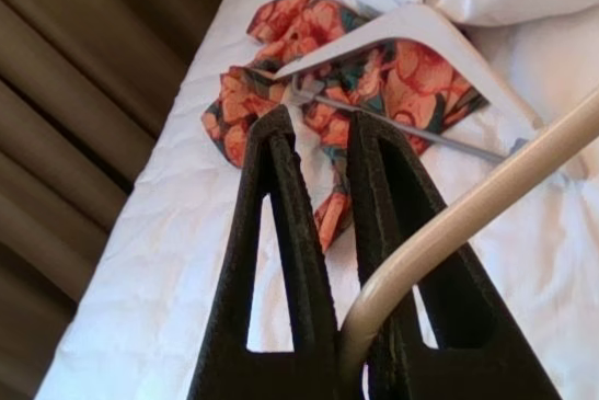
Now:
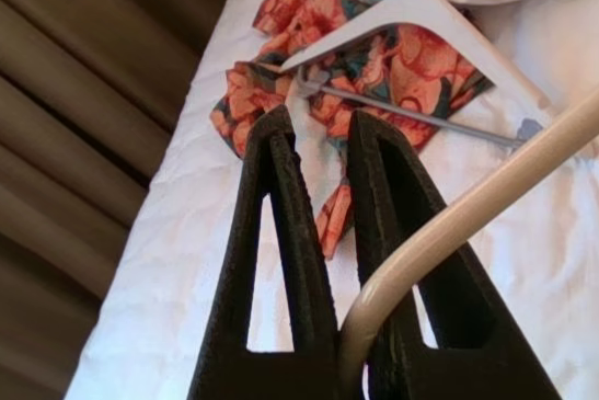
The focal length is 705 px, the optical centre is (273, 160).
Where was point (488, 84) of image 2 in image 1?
[483, 103]
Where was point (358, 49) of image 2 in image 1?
[355, 62]
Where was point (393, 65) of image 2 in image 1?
[389, 78]
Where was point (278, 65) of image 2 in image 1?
[272, 72]
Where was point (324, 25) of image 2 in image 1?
[321, 36]
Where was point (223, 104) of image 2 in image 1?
[216, 107]
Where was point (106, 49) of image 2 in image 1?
[92, 47]
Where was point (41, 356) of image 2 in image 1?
[5, 352]
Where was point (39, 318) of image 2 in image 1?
[7, 313]
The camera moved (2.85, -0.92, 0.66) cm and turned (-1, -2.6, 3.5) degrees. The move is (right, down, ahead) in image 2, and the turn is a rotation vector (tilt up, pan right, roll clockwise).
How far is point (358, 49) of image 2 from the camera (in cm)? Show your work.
Same point in image 1: (355, 62)
Lens distortion: small
Without the rotation = (355, 62) rotated by (1, 2.6, -3.5) degrees = (381, 43)
Shift in x = 381 - 358 = 23 px
Pixels from centre = 381 - 273 = 108 px
Depth = (focal length * move right - pixels from centre * move ahead) / shift = (705 * 2.85 - 108 * 0.66) / 23 = (2009.25 - 71.28) / 23 = 1937.97 / 23 = 84.3 cm
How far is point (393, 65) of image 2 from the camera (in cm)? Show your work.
Same point in image 1: (389, 78)
Lens distortion: small
Without the rotation = (389, 78) rotated by (1, 2.6, -3.5) degrees = (417, 57)
Shift in x = 417 - 393 = 24 px
Pixels from centre = 417 - 273 = 144 px
Depth = (focal length * move right - pixels from centre * move ahead) / shift = (705 * 2.85 - 144 * 0.66) / 24 = (2009.25 - 95.04) / 24 = 1914.21 / 24 = 79.8 cm
